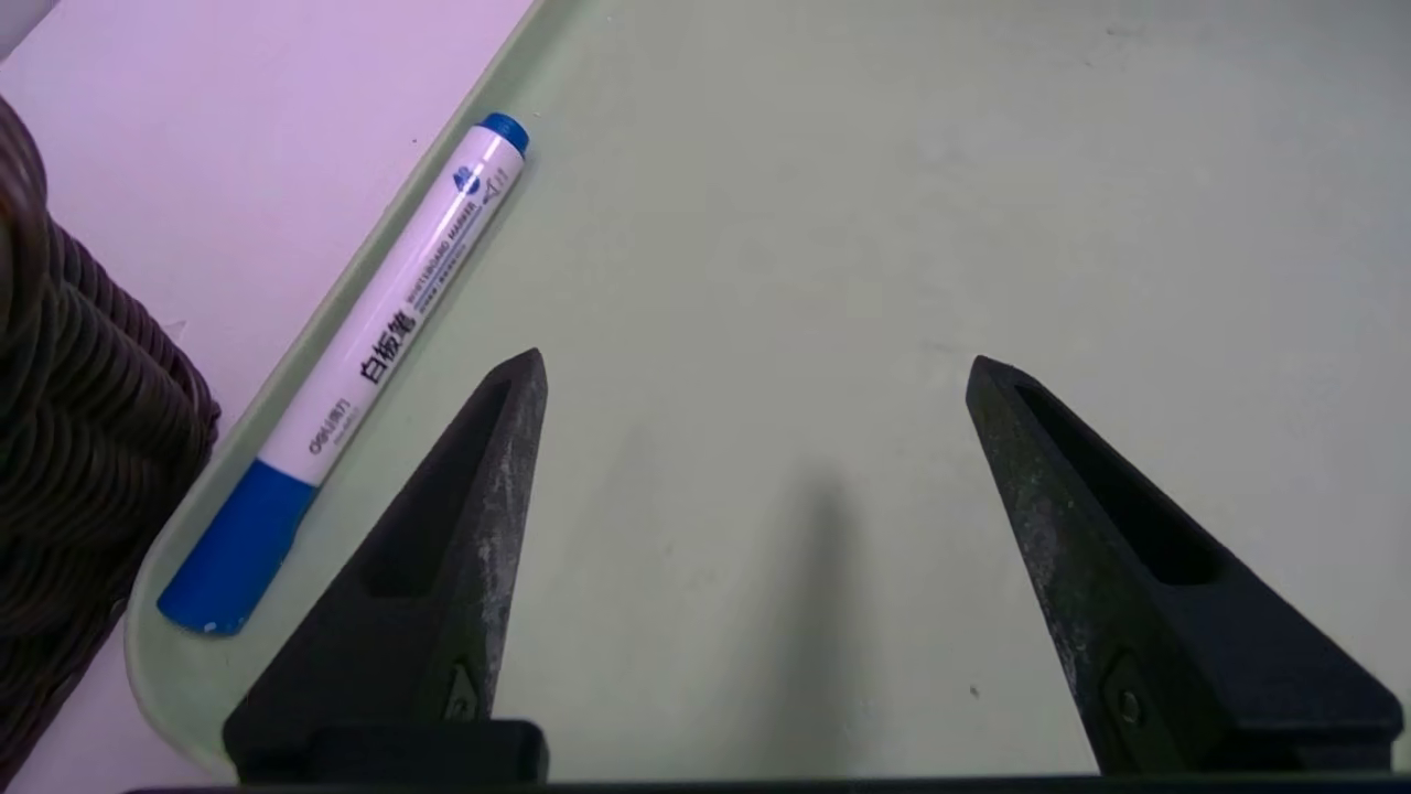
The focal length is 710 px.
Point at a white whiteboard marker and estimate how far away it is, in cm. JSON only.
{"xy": [376, 353], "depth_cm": 17.7}
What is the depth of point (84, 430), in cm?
13.0
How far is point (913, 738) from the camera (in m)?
0.151
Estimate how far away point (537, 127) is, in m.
0.208
